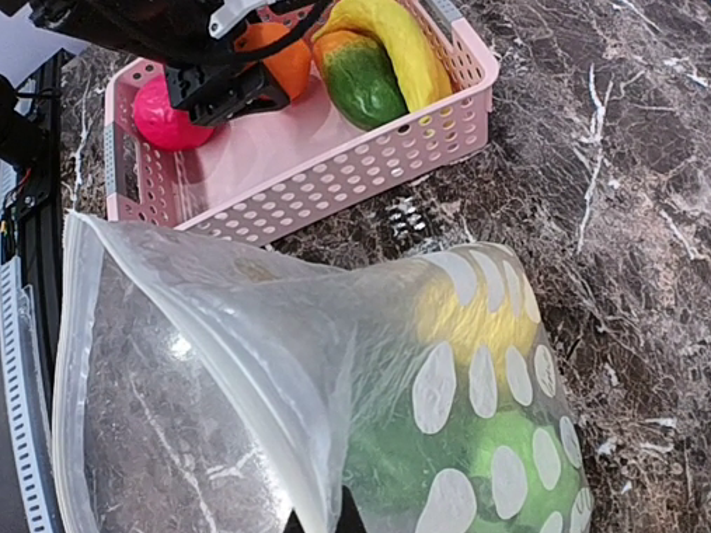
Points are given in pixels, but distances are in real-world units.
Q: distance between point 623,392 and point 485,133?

About 20.4 cm

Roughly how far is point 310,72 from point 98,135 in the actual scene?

About 27.4 cm

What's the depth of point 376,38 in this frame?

About 35.7 cm

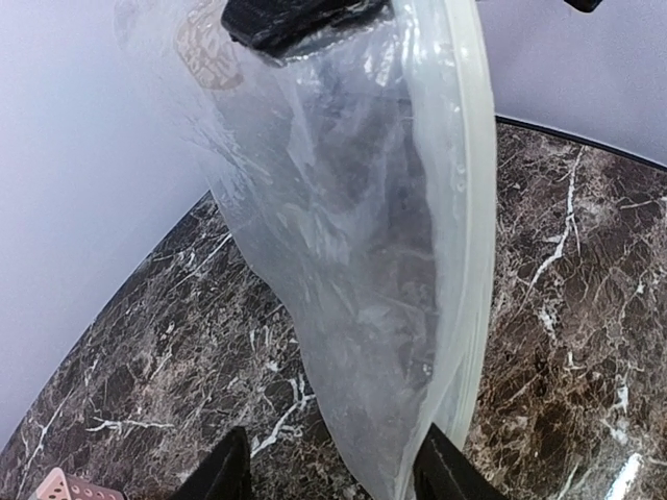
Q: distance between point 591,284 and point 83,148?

About 62.6 cm

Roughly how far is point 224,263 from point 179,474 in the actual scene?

About 25.4 cm

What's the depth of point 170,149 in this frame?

About 51.6 cm

